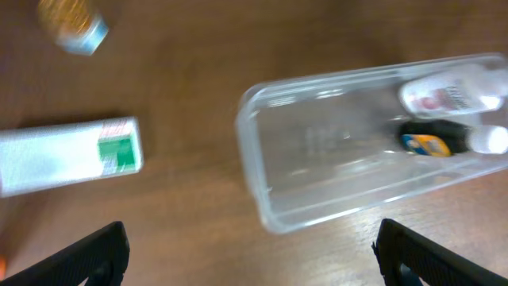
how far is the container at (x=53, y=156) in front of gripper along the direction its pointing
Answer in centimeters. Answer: Around 14.5cm to go.
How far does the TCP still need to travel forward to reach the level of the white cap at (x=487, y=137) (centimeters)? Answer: The white cap at (x=487, y=137): 16.8cm.
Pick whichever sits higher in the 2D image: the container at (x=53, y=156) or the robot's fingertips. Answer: In the 2D image, the container at (x=53, y=156) appears higher than the robot's fingertips.
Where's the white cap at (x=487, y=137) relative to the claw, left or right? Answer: The answer is right.
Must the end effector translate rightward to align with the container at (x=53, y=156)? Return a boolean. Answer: False
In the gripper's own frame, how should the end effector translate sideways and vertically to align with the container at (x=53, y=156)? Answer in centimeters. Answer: You'd move 19.4cm to the left and 4.7cm down.
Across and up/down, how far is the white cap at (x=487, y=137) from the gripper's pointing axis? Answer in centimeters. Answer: It's 24.0cm to the right and 3.8cm down.
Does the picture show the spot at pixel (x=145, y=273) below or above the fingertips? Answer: The spot at pixel (x=145, y=273) appears below the fingertips in the picture.
